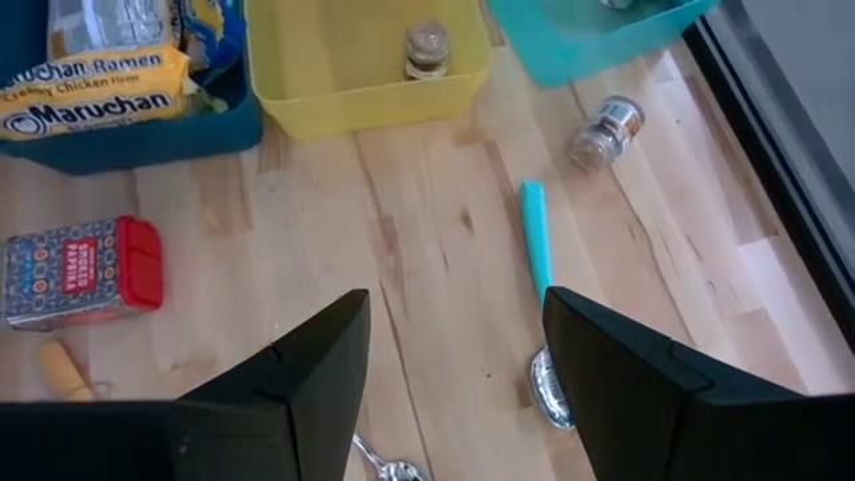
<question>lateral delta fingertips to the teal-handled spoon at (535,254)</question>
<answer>7.8 centimeters right</answer>
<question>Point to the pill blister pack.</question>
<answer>not in the image</answer>
